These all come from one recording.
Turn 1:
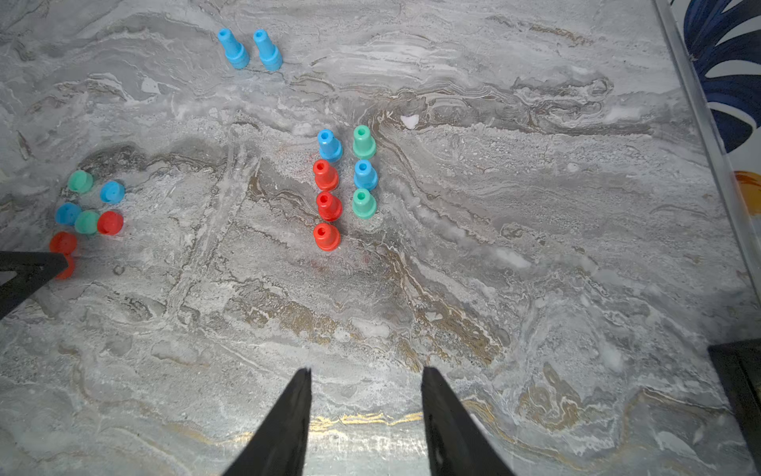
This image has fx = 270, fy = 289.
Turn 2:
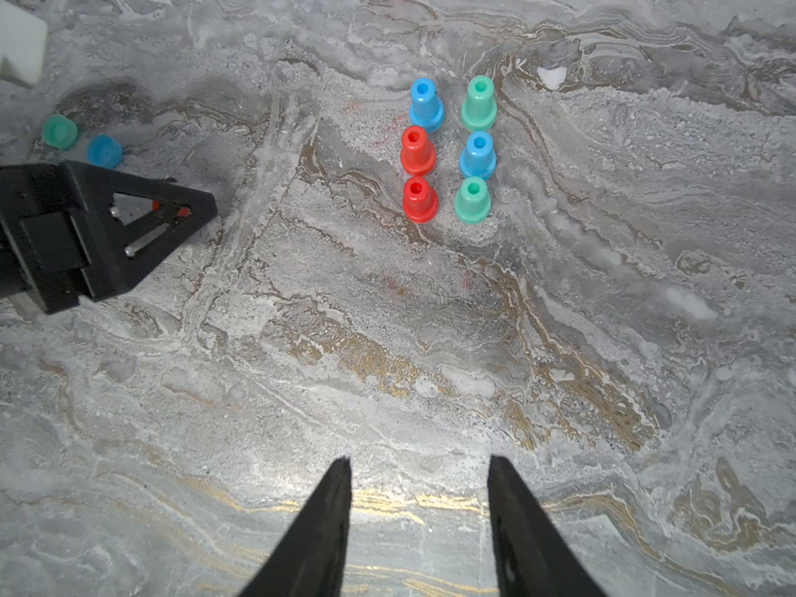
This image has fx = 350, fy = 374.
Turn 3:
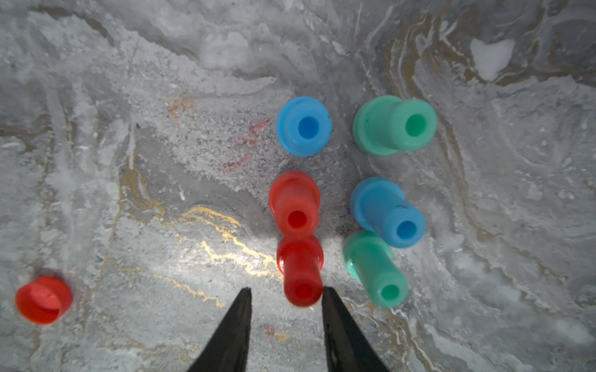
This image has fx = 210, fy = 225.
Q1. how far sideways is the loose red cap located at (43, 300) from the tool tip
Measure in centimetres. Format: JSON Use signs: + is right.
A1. {"right_cm": -15.3}

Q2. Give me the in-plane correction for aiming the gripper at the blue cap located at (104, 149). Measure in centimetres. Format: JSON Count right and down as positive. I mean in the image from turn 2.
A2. {"right_cm": -26.8, "down_cm": -5.2}

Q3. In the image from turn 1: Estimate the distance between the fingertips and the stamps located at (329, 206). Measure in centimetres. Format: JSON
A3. {"estimate_cm": 19.0}

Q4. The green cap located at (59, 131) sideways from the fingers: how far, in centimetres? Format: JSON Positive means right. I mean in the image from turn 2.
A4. {"right_cm": -31.3}

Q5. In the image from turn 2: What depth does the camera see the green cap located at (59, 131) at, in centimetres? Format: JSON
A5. {"estimate_cm": 29.4}

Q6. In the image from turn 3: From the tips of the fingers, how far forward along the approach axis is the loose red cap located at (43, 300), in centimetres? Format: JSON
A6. {"estimate_cm": 2.1}

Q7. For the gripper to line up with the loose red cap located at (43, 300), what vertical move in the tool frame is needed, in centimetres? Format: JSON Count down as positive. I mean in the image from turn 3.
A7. {"down_cm": 3.2}

